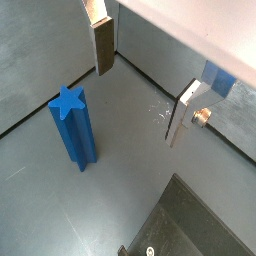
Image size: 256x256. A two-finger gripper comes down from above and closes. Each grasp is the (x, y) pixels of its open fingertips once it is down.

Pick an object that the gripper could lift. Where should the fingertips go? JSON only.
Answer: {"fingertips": [[48, 132], [96, 109]]}

